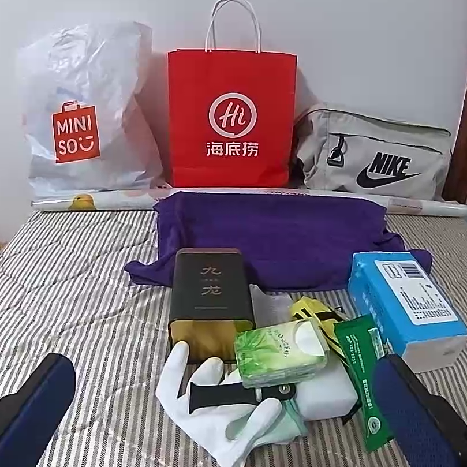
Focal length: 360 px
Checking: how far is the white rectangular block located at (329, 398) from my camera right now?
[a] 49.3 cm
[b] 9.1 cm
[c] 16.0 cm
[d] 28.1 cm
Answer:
[d]
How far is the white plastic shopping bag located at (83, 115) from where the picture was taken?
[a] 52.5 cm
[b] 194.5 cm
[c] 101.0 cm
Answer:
[a]
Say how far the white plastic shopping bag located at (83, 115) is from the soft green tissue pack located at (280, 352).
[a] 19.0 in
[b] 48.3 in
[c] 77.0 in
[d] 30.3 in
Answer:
[a]
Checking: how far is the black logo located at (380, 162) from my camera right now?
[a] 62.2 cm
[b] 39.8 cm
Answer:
[a]
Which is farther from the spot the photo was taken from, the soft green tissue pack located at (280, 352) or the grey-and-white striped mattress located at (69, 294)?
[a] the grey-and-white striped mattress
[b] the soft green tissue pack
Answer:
[a]
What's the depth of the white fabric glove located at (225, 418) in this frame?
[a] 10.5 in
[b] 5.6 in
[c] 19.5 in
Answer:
[a]
